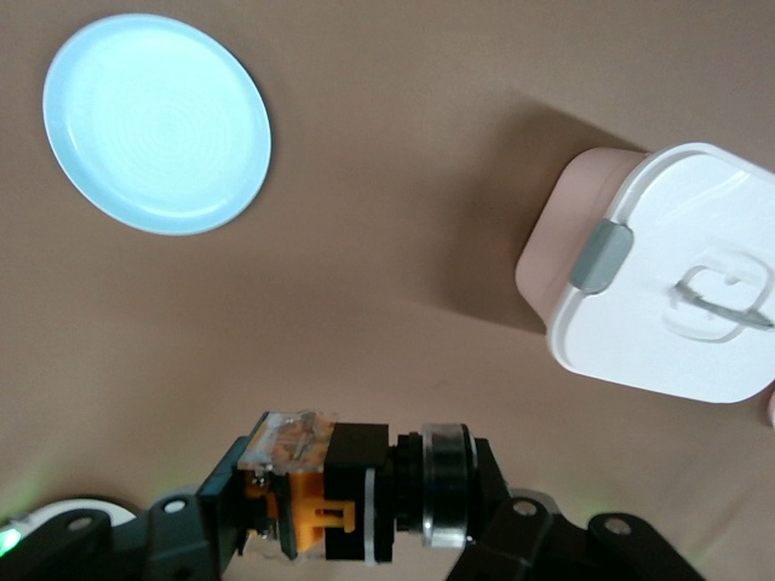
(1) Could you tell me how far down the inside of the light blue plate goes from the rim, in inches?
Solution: 0.5 inches
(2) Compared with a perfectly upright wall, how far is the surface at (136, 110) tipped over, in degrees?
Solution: 89 degrees
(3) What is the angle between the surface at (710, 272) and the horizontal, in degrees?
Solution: 0 degrees
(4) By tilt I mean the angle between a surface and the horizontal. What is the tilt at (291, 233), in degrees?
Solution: 0 degrees
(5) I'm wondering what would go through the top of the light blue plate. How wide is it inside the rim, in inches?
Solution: 6.9 inches
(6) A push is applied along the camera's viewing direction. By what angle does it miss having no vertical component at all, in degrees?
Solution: 61 degrees
